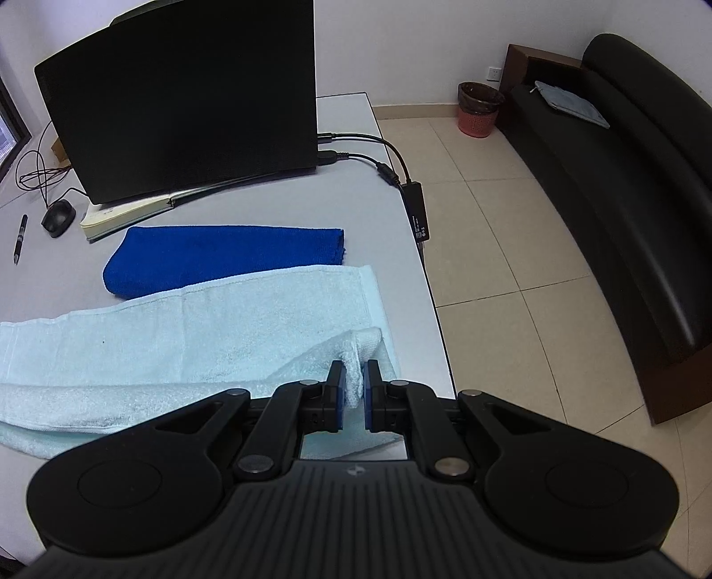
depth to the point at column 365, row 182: 37 cm
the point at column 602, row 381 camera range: 94 cm
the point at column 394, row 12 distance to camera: 117 cm
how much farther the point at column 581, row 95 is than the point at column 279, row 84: 102 cm
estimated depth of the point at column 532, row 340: 104 cm
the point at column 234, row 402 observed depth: 8 cm
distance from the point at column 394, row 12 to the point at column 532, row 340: 156 cm
